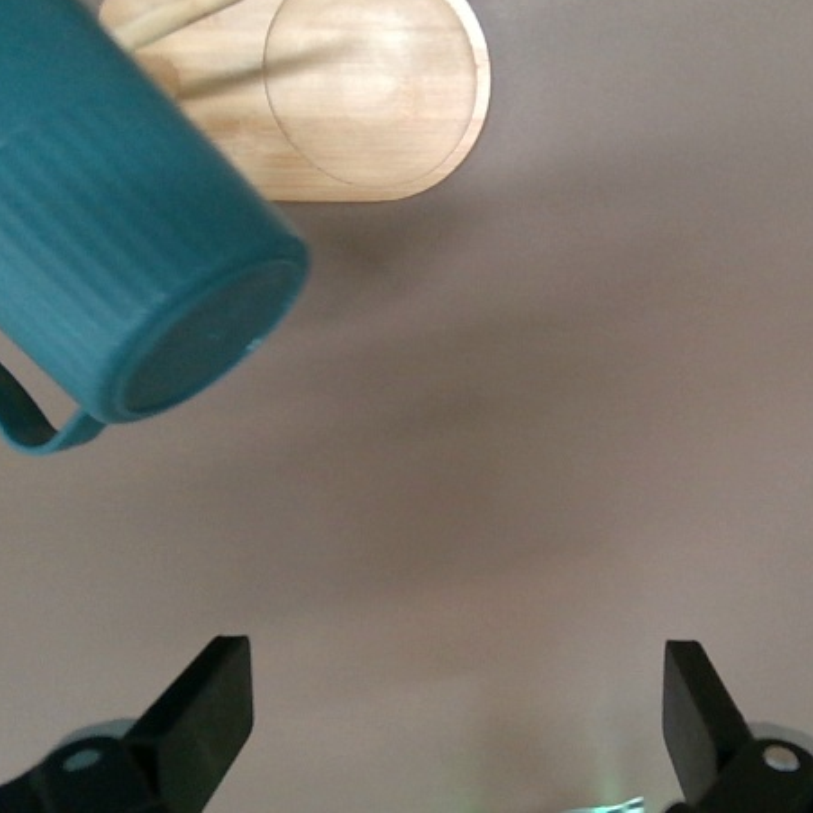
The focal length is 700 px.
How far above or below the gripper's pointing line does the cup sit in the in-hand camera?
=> up: 10.2 cm
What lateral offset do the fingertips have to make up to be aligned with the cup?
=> left: 9.0 cm
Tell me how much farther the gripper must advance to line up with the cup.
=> 1.2 cm
